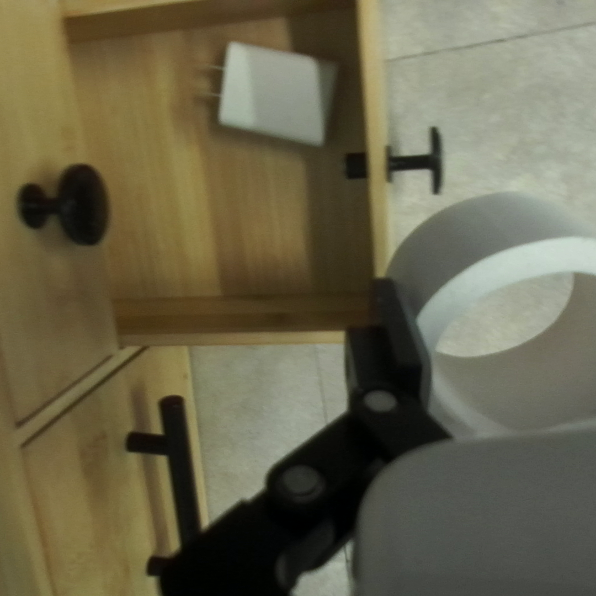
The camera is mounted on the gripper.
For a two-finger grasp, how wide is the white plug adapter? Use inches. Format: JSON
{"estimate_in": 2.1}

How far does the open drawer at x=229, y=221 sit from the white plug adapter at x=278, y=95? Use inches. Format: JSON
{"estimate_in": 3.0}

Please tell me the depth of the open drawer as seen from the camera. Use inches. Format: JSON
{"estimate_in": 12.7}

